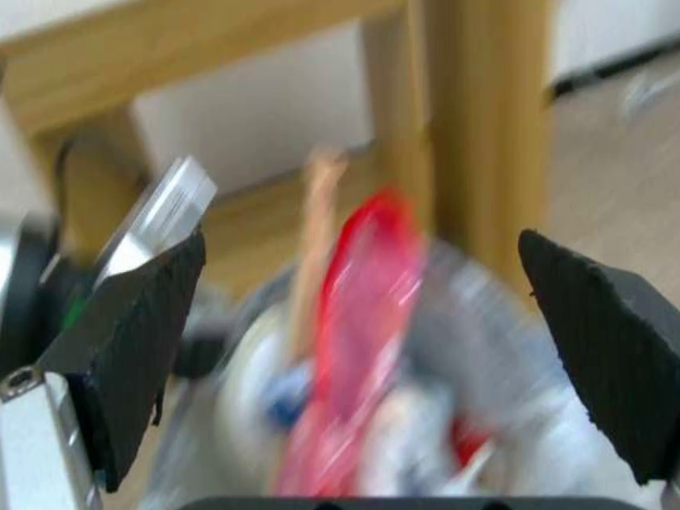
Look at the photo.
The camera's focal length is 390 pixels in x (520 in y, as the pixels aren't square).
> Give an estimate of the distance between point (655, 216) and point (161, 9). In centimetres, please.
90
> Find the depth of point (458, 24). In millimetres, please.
598
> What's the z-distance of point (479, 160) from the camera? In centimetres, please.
63
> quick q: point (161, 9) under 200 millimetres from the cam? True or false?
false
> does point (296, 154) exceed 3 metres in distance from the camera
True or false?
false
